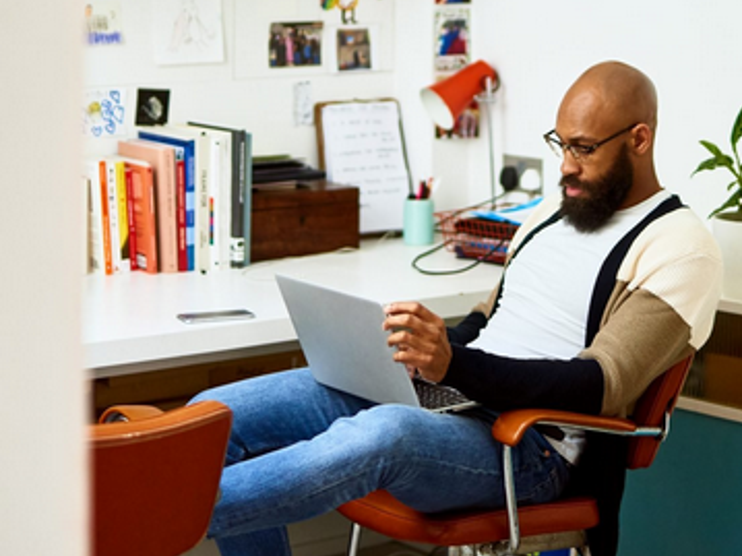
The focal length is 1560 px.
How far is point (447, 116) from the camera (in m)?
4.012
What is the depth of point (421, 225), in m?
4.031
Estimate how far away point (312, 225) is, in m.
3.838
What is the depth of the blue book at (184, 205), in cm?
368.8
